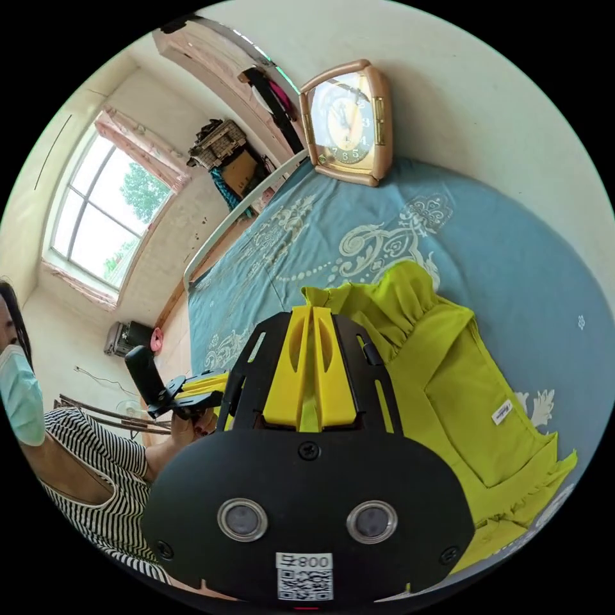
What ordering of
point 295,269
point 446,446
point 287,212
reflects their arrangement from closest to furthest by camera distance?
point 446,446, point 295,269, point 287,212

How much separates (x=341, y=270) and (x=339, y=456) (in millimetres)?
398

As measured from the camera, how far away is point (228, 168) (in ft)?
4.957

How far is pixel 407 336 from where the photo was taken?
0.258m

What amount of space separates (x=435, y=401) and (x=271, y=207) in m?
0.903

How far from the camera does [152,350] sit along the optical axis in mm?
2487

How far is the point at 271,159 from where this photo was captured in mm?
1517

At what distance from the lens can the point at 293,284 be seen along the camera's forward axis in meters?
0.475

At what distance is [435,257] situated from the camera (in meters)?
0.291

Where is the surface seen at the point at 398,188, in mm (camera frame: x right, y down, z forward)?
(244, -351, 396)

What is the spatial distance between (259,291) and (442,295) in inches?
18.90

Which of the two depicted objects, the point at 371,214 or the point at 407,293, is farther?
the point at 371,214

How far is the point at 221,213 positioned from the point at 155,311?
7.100 ft

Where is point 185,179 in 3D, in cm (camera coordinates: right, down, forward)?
(-170.7, -183.1, 167.1)

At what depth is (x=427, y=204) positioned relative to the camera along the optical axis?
335mm

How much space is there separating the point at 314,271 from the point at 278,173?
606mm

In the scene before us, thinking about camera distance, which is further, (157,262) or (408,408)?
(157,262)

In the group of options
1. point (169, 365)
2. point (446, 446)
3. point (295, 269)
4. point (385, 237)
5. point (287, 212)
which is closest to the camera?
point (446, 446)

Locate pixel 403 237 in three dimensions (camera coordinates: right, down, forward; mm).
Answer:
(206, -169, 347)

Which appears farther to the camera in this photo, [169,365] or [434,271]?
[169,365]

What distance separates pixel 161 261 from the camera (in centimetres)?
220.3

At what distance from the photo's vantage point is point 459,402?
0.190m

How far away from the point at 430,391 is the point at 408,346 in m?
0.079
